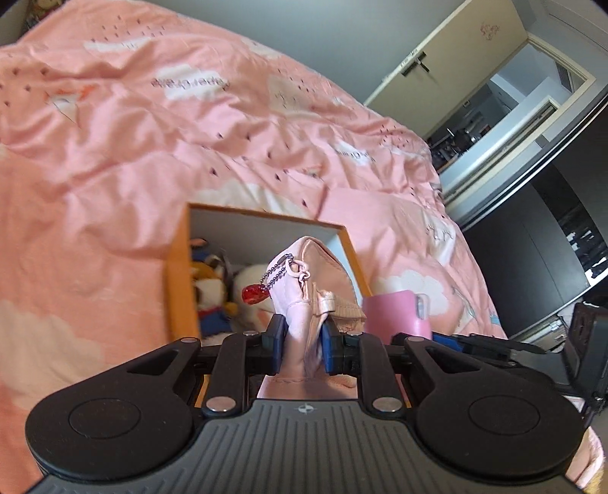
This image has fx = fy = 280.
Taking the orange box at pixel (177, 266) as the reference, how far behind it is the point at (459, 69) in depth? Reply in plain English.
It's 143.8 centimetres farther away.
What is the distance between the camera and the pink pouch at pixel (312, 281)? Reply in plain English.
The pink pouch at pixel (312, 281) sits about 15.4 centimetres away.
How far is the pink bedcover at pixel (114, 152) from the orange box at pixel (177, 266)? Reply in plain English.
I get 21.9 centimetres.
How far do you reckon the pink pouch at pixel (312, 281) is from the point at (343, 363)? Reply in plain English.
It comes to 5.9 centimetres.
Tell me how far into the scene the point at (343, 363) sits, measured from the camera. Reply in plain English.
Somewhere near 10.2 centimetres.
How far is the pink bedcover at pixel (114, 152) from me, looking through this camera? Reply in plain English.
31.5 centimetres from the camera.
Which has more distance from the camera: the point at (79, 250) or the point at (464, 92)? Reply in plain English.
The point at (464, 92) sits farther back.
